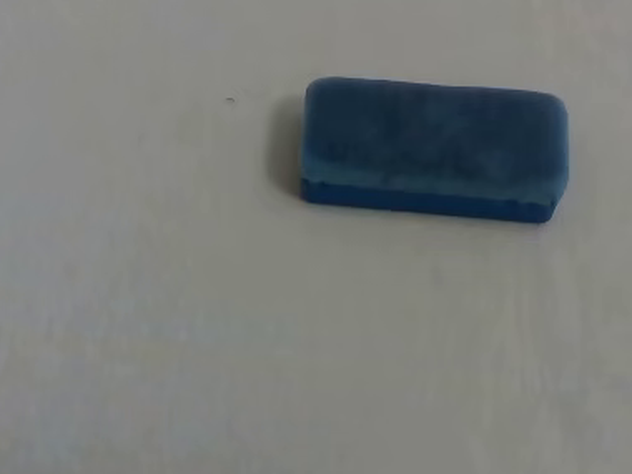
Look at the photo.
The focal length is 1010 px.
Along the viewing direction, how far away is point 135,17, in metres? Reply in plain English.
The depth at point 135,17 is 0.505 meters.
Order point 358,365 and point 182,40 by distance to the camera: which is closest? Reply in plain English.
Comparing point 358,365 with point 182,40, the nearer to the camera is point 358,365.
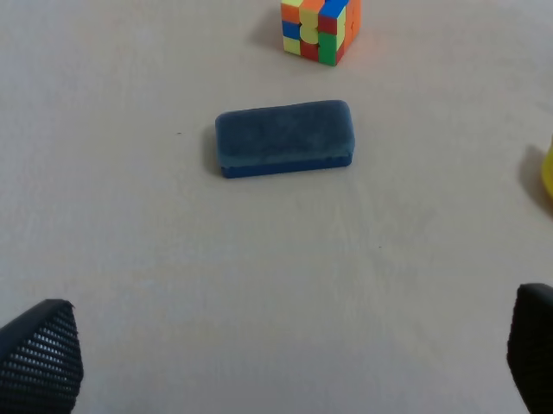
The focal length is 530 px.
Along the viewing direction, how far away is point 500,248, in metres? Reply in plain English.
The depth at point 500,248 is 0.385 meters.
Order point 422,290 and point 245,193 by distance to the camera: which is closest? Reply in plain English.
Comparing point 422,290 with point 245,193, the nearer to the camera is point 422,290.
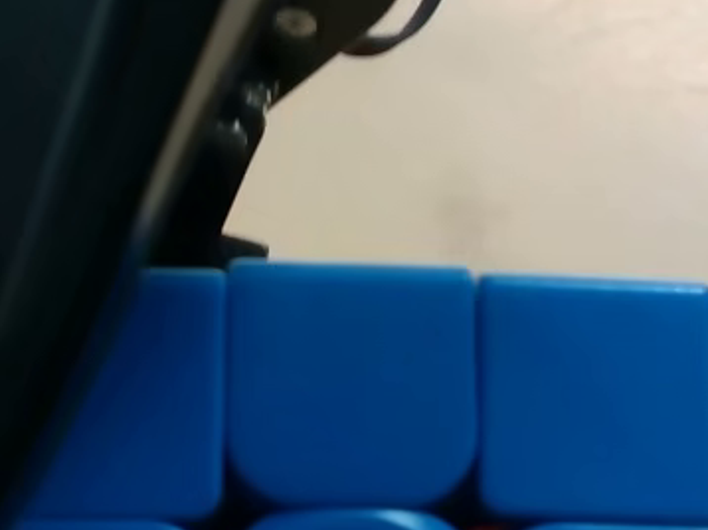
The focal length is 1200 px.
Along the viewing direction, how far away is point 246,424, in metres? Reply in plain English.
The depth at point 246,424 is 0.083 meters.
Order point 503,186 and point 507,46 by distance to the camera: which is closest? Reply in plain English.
Comparing point 503,186 with point 507,46, the nearer to the camera is point 503,186.
